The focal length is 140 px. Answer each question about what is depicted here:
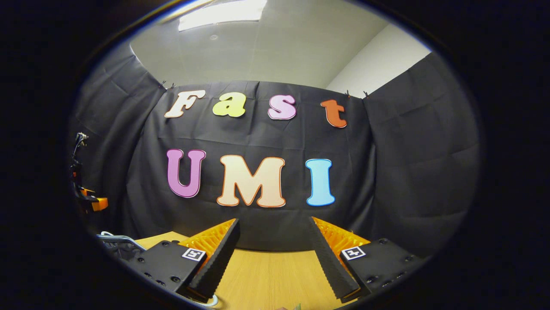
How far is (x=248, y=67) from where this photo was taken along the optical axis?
1829 mm

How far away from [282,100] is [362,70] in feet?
4.978

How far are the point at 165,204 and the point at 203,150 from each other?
18.93 inches

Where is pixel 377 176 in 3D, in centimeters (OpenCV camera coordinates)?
(79.3, 15.4, 83.5)

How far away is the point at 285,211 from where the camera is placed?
0.700m

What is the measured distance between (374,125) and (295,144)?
75.6cm

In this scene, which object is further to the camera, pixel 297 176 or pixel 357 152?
pixel 357 152

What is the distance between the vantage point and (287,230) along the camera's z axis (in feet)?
2.194

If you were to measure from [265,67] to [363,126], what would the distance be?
76.55 inches

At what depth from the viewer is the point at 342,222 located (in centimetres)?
72.4

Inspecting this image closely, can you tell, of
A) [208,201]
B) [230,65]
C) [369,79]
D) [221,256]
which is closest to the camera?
[221,256]

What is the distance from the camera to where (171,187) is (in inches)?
25.17

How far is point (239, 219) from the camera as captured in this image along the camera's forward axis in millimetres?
656

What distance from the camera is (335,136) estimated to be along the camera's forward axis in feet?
2.938

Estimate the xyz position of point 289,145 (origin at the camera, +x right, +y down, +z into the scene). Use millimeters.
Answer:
(91, -92, 833)

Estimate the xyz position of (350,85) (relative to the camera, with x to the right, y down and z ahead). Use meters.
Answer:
(1.137, -1.247, 1.549)

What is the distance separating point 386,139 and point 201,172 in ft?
4.263

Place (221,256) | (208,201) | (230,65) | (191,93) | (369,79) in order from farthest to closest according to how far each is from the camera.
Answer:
(230,65)
(369,79)
(191,93)
(208,201)
(221,256)

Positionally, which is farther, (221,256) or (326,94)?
(326,94)

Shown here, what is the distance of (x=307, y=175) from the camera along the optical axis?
0.787 m

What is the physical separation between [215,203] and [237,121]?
582 millimetres

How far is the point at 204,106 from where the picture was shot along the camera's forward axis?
853 millimetres

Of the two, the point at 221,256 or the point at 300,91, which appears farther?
the point at 300,91
